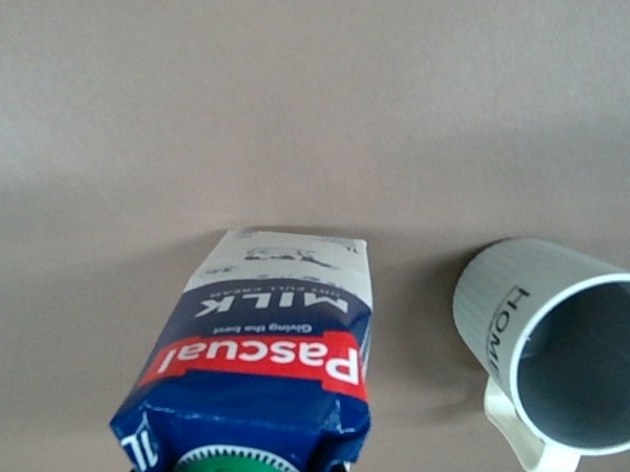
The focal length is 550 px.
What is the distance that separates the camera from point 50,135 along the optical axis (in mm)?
298

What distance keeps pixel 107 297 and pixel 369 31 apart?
0.208 m

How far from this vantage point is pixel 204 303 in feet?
0.559

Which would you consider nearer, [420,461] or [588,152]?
[588,152]

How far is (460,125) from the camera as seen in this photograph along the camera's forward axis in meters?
0.307

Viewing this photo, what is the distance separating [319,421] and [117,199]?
229 millimetres

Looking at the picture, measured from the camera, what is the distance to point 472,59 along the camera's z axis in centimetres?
30.1

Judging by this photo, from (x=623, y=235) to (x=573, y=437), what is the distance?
131 mm

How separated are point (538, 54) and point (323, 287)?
19.8 centimetres

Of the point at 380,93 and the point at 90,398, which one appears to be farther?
the point at 90,398

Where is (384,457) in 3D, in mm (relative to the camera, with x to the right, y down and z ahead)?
(44, 139, 341)

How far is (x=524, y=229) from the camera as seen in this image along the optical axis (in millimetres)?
319

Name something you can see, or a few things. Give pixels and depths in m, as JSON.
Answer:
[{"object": "milk", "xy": [263, 358], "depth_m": 0.133}]

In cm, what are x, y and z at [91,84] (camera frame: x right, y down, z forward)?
(-12.1, -8.2, 29.5)

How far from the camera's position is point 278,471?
0.380ft

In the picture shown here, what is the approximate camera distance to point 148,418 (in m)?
0.117

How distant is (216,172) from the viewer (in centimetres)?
30.6

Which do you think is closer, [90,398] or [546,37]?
[546,37]
